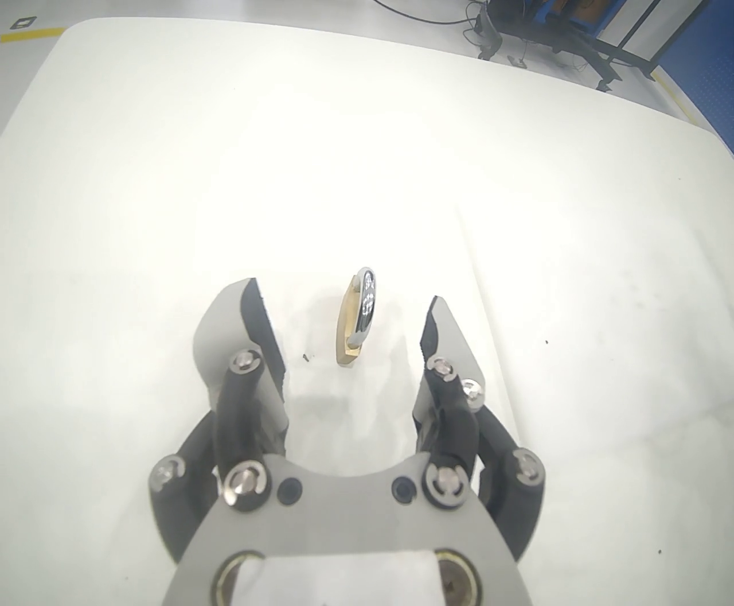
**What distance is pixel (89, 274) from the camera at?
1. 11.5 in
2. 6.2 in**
2

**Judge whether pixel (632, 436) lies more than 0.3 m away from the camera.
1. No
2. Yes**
1

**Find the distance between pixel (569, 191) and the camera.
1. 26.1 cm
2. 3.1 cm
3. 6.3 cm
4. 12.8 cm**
1

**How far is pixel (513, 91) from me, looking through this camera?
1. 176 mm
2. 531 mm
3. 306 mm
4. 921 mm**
3

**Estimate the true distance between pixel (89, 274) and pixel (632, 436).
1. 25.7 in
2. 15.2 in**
2

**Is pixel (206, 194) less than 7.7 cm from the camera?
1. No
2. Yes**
1

